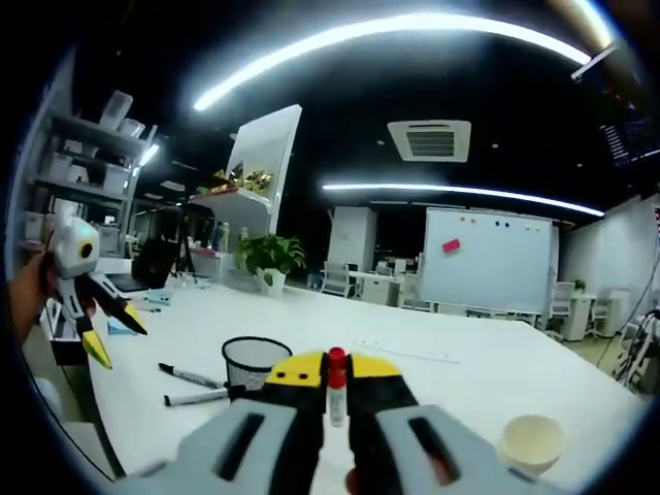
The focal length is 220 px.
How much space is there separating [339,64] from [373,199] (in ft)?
14.170

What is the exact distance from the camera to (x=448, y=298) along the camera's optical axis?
117.3cm

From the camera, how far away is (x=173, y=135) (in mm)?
2718

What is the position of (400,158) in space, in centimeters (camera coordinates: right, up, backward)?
(99.9, 145.4, -322.3)

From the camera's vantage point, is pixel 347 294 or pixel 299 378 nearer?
pixel 299 378

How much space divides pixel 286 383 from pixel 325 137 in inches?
132.45

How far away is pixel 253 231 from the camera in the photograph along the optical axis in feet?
4.590

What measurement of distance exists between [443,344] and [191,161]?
195.06 inches

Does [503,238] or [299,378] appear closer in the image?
[299,378]

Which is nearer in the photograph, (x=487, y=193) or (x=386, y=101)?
(x=386, y=101)

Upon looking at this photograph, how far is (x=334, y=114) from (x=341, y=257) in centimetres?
397.3

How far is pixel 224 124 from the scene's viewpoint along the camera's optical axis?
264.4 centimetres

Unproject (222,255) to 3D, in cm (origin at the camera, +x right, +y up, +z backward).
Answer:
(-63.0, -4.0, -105.0)

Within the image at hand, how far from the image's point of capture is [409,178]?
391.9 cm

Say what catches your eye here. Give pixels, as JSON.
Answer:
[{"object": "red-capped whiteboard marker", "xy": [335, 390]}]

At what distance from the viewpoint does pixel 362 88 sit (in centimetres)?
187.2

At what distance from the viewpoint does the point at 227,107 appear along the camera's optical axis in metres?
2.276

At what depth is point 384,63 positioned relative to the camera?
1.471m
